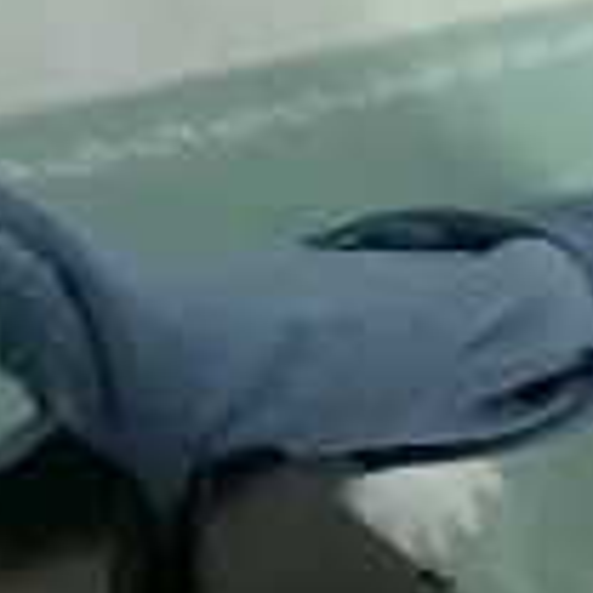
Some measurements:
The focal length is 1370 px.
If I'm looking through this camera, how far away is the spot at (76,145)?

The camera is 44.6 centimetres from the spot at (76,145).

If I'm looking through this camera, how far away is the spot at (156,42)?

The camera is 47.3 centimetres from the spot at (156,42).

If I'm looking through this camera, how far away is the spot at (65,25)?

The camera is 45.0 centimetres from the spot at (65,25).

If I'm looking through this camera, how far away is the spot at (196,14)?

The camera is 48.6 centimetres from the spot at (196,14).

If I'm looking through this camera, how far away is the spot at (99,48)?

The camera is 45.7 centimetres from the spot at (99,48).

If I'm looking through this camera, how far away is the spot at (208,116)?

The camera is 48.3 centimetres from the spot at (208,116).

